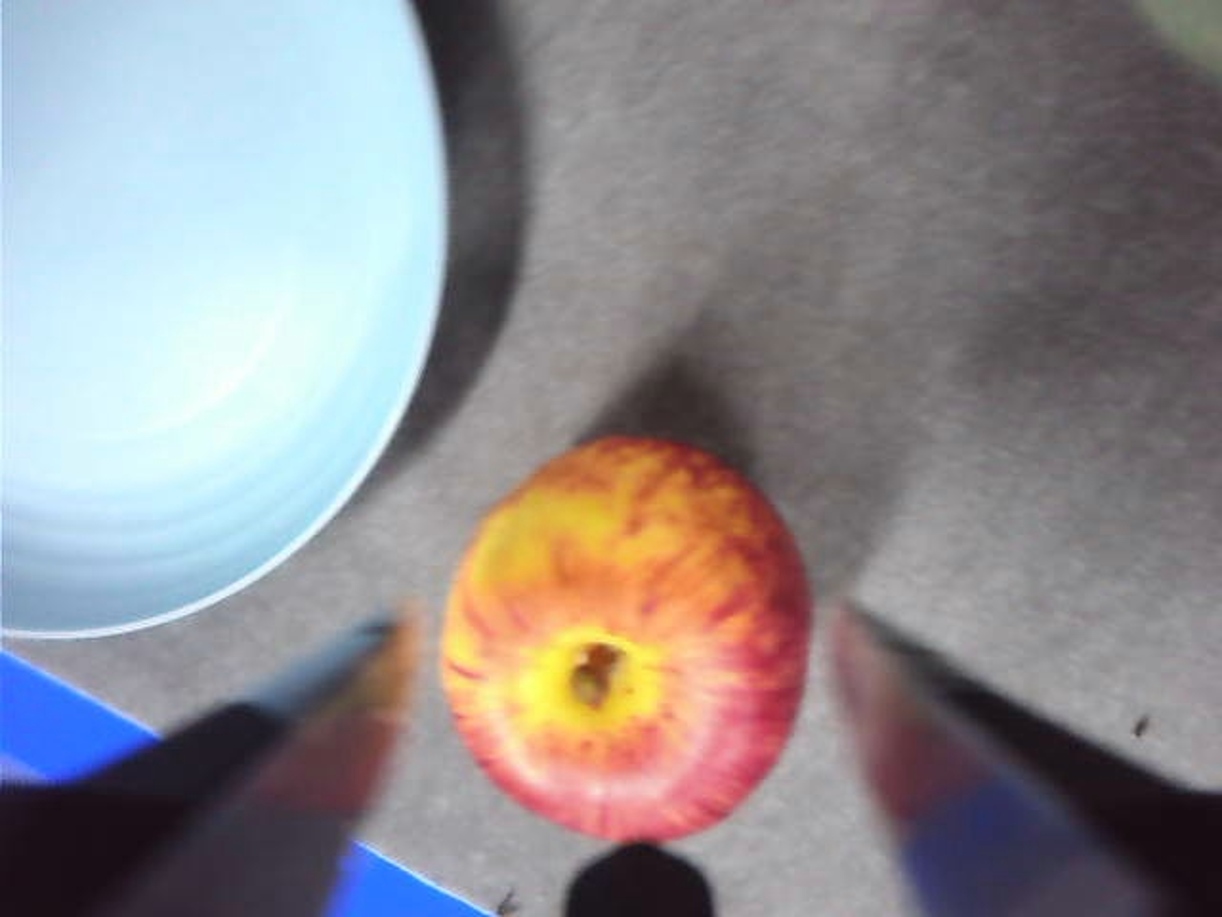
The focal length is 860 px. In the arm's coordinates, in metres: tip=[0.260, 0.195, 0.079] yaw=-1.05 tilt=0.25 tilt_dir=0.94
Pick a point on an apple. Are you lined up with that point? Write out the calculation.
Apple: at (629, 637)
Where the gripper would land: (625, 622)
Gap right in the image ≈ 0.001 m
Gap up in the image ≈ -0.003 m
Image right, in the arm's axes = (cos(yaw), sin(yaw)) = (cos(-1.05), sin(-1.05)) = (0.498, -0.867)
Image up, in the arm's axes = (-sin(yaw), cos(yaw)) = (0.867, 0.498)
Move = gap right × image right + gap up × image up = 0.001 × (0.498, -0.867) + (-0.003) × (0.867, 0.498) = (-0.002, -0.002) m
New position = tip + move = (0.260, 0.195) + (-0.002, -0.002) = (0.258, 0.193) m
Distance to move = √((-0.002)² + (-0.002)²) = 0.003 m
Lined up (within 0.02 m)? 0.003 < 0.02, so yes
